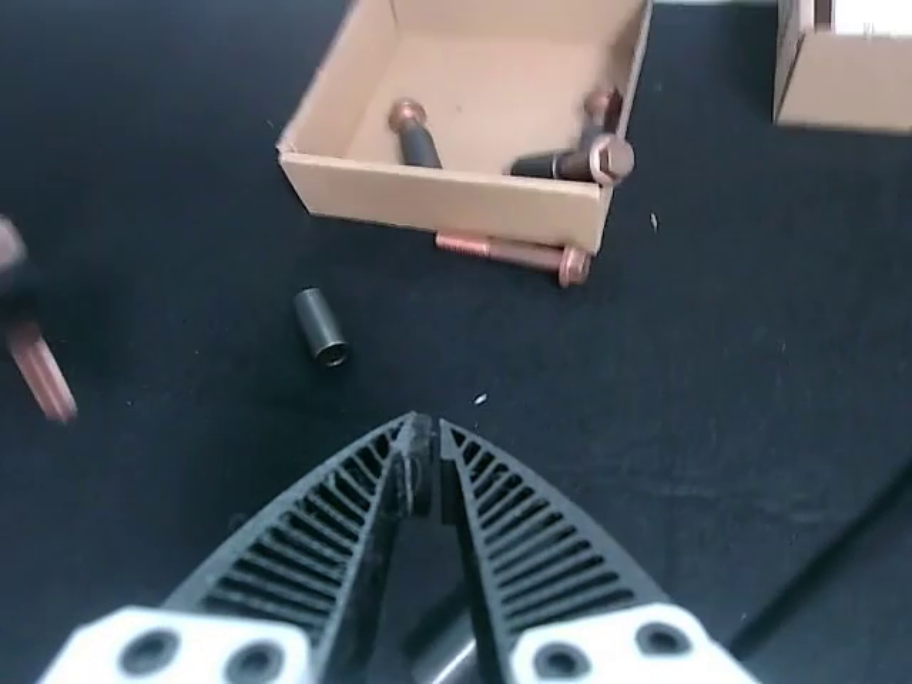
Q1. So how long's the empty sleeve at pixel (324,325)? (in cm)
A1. I'd put the empty sleeve at pixel (324,325) at 3.6 cm.

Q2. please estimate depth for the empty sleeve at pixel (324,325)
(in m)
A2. Close to 0.276 m.

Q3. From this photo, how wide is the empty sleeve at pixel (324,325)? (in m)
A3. Somewhere near 0.015 m.

